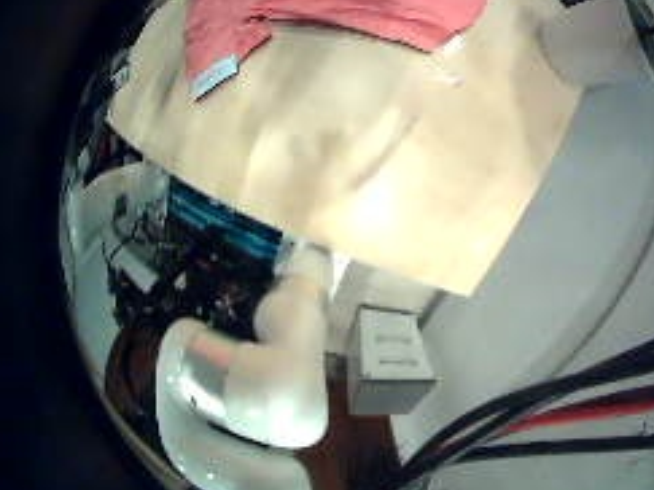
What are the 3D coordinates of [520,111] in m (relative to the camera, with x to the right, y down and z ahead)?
(0.308, -0.240, 0.189)

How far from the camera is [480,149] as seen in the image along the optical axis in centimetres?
24.1

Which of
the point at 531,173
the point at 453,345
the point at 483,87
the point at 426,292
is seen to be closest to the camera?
the point at 483,87

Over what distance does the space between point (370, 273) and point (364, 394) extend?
0.666 metres

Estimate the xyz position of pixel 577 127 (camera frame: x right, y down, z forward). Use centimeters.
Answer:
(98.2, -51.4, 29.5)

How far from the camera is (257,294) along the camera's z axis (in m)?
0.512

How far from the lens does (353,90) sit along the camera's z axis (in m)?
0.254

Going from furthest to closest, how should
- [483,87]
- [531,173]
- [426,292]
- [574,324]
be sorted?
[426,292] > [574,324] > [531,173] > [483,87]

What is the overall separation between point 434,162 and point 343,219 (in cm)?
17.8

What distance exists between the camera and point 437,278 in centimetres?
36.4

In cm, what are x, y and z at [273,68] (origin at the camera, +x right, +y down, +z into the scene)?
(-11.4, -25.9, 26.3)

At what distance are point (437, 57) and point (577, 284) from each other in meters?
0.793

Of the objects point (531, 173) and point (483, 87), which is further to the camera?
point (531, 173)

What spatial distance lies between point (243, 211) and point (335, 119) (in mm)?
217

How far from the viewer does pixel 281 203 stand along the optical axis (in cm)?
35.2

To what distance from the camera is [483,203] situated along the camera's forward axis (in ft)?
0.914

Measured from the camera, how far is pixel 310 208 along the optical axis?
0.346 m

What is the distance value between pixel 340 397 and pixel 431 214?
1523 millimetres

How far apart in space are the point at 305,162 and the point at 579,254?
0.864m

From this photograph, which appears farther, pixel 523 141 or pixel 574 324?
pixel 574 324

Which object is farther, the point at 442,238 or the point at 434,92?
the point at 442,238

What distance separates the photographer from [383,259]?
36.6 cm

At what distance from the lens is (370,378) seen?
882 millimetres
